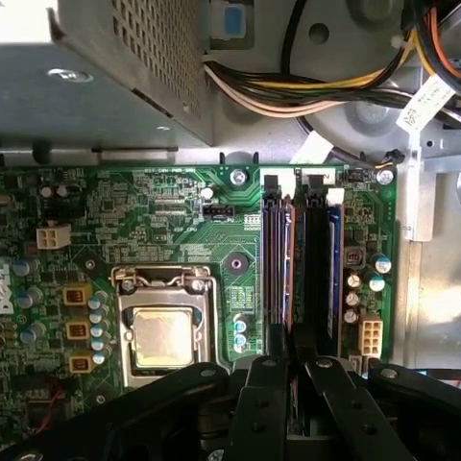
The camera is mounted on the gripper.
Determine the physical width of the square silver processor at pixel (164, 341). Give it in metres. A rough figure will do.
0.03 metres
